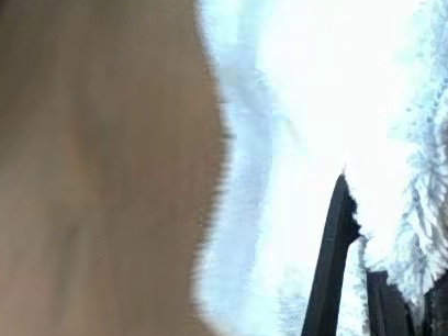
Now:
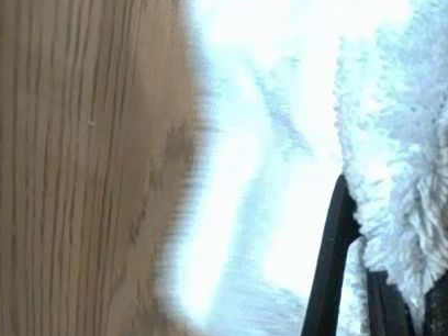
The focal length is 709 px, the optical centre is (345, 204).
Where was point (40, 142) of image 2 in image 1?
[195, 105]
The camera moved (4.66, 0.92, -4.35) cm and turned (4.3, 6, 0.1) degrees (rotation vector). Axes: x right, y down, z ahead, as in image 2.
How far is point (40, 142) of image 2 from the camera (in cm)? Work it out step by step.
Same point in image 1: (195, 105)
Lens distortion: small
Without the rotation = (195, 105) rotated by (-4.3, -6, -0.1) degrees = (117, 157)
Parallax in x = 117 - 40 = 77 px
Pixels from centre = 117 - 345 = -228 px
Depth = (focal length × move right - pixels from centre × move ahead) / parallax = (709 × 4.66 - (-228) × (-4.35)) / 77 = (3303.94 - 991.8) / 77 = 2312.14 / 77 = 30.0 cm
